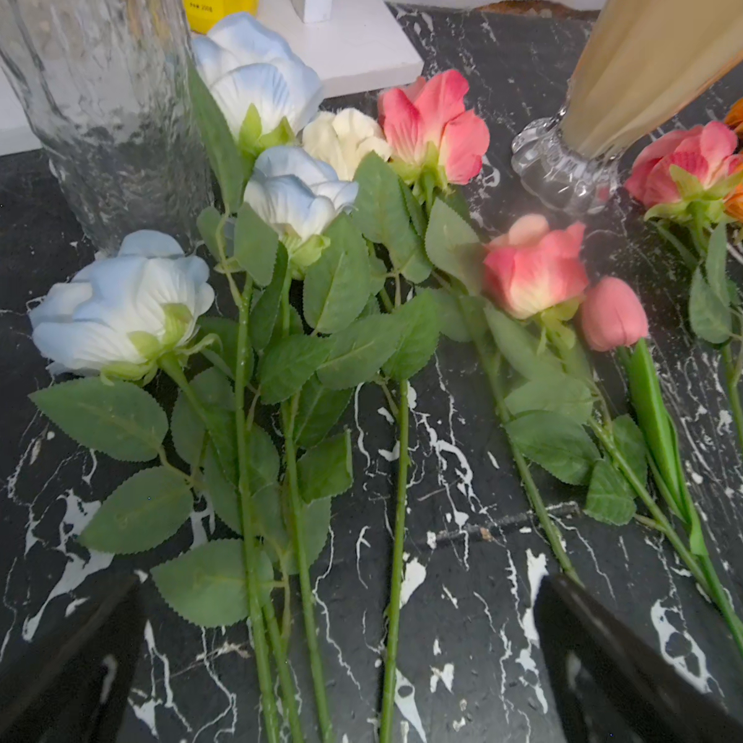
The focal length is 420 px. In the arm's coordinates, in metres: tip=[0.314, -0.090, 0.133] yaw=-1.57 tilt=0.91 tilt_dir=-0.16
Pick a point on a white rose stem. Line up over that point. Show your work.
White rose stem: at (288, 413)
Spot straight below the gripper: (297, 579)
Gap right in the image ≈ -0.009 m
Gap up in the image ≈ 0.074 m
Image right, in the arm's axes = (cos(yaw), sin(yaw)) = (cos(-1.57), sin(-1.57)) = (0.001, -1.000)
Image up, in the arm's axes = (-sin(yaw), cos(yaw)) = (1.000, 0.001)
Move = gap right * image right + gap up * image up = -0.009 * (0.001, -1.000) + 0.074 * (1.000, 0.001) = (0.074, 0.009) m
New position = tip + move = (0.314, -0.090) + (0.074, 0.009) = (0.388, -0.081) m
Length of the move = sqrt(0.074^2 + 0.009^2) = 0.075 m
Already lined up (within 0.02 m)? 0.075 >= 0.02, so no
